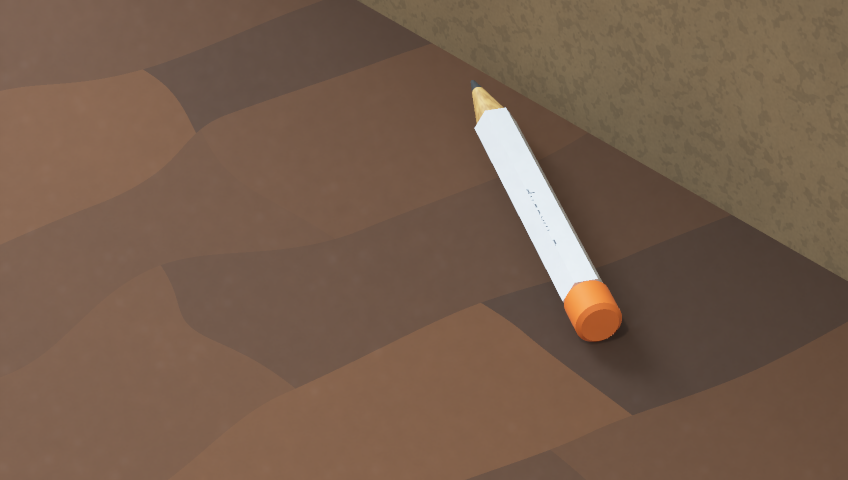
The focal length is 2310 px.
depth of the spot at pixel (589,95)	56.6 cm
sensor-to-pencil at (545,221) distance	52.5 cm
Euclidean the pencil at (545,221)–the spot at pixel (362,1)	12.4 cm
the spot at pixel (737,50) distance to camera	51.9 cm
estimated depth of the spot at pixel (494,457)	47.5 cm
